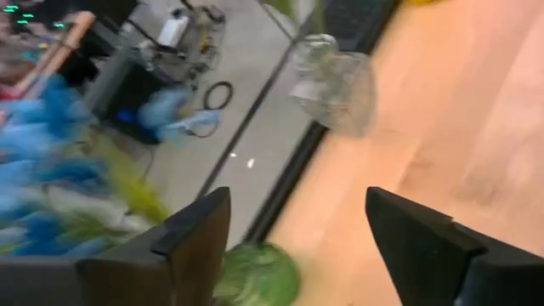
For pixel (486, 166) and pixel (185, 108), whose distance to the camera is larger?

pixel (185, 108)

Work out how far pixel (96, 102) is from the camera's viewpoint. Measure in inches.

around 78.2 inches

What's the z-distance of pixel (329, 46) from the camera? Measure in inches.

around 10.2 inches

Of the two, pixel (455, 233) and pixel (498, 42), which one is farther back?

pixel (498, 42)

